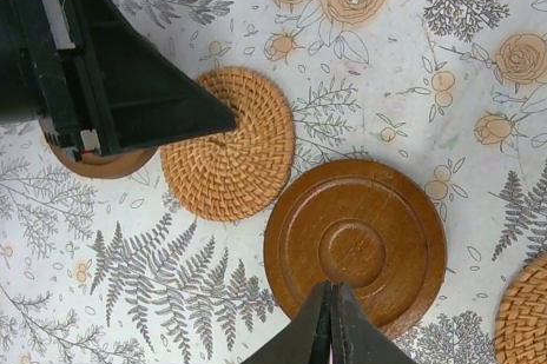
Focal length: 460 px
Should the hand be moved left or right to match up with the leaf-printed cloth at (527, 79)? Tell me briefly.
Going by the photo, right.
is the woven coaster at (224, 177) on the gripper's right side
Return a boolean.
false
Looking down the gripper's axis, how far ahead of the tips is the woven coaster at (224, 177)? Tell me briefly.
Looks like 13.7 centimeters.
